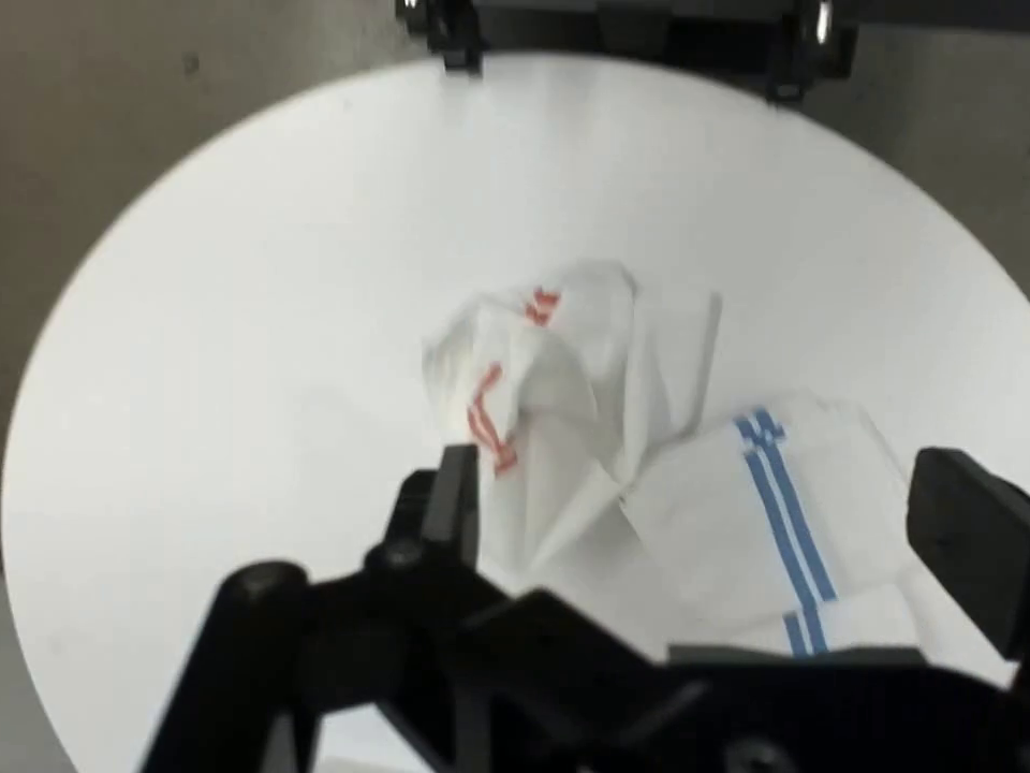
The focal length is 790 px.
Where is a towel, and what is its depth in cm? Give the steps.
Pixel: (568, 358)
Opposite edges: (548, 277), (621, 491)
Apparent size = √((621 − 548)² + (491 − 277)²) = 226 px
Actual size ≈ 16.8 cm
Depth = focal length × actual size ÷ apparent size = 790 × 16.8 ÷ 226 = 58.7 cm
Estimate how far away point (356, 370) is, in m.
0.63
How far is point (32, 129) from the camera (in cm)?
164.7
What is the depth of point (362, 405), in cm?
63.5
